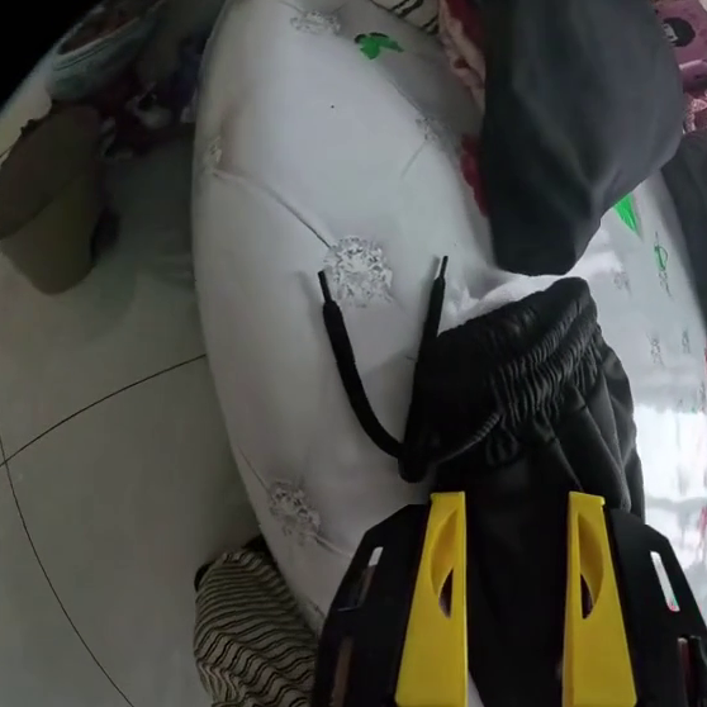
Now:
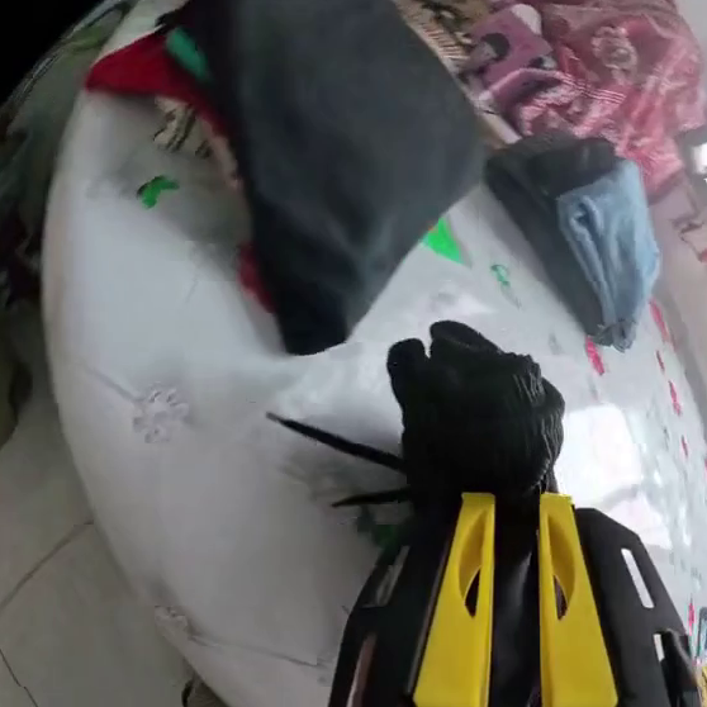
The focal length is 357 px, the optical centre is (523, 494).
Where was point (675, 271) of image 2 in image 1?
out of view
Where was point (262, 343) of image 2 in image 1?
[477, 244]
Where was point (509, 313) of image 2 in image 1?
[660, 298]
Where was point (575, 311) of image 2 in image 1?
[705, 313]
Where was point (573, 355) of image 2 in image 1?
[696, 356]
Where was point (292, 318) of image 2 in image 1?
[508, 231]
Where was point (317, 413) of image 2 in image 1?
hidden
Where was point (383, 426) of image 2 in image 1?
hidden
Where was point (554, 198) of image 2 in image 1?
out of view
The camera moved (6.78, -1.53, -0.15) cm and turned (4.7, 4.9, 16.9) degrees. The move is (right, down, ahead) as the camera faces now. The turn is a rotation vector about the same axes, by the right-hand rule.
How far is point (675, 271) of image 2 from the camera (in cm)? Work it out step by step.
Same point in image 1: out of view, so can't triangulate
Estimated depth ≈ 117.0 cm
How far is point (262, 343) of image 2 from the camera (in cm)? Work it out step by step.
Same point in image 1: (477, 244)
Lens distortion: too large to triangulate
Estimated depth ≈ 14.6 cm
